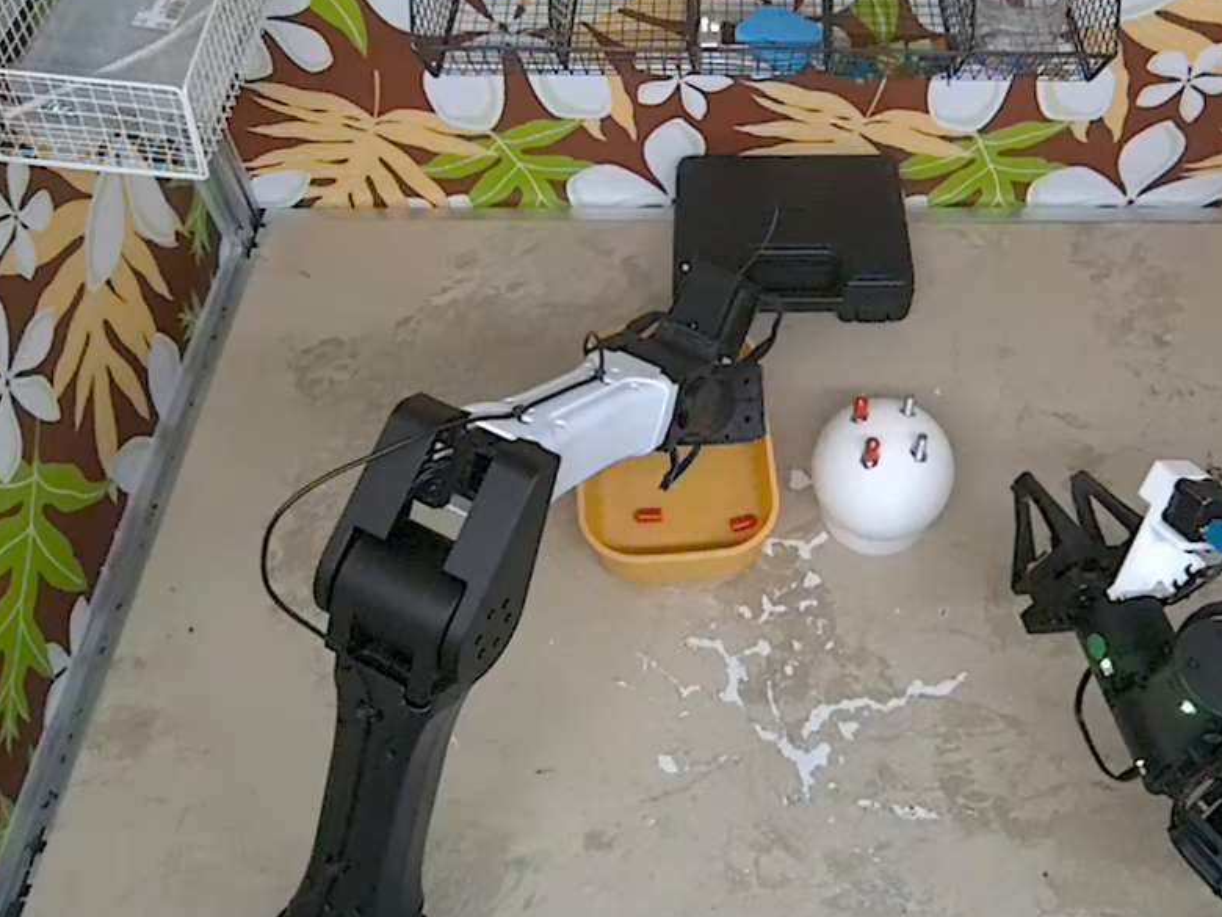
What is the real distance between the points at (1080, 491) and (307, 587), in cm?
62.9
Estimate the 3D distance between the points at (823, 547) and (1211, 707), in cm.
41.6
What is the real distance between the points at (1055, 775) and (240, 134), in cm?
97.4
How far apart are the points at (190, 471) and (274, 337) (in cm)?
14.9
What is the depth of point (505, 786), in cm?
86.7
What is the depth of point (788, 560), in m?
0.977
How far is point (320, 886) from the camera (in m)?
0.635
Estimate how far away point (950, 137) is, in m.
1.189
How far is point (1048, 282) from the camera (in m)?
1.184
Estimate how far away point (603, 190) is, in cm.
124.6
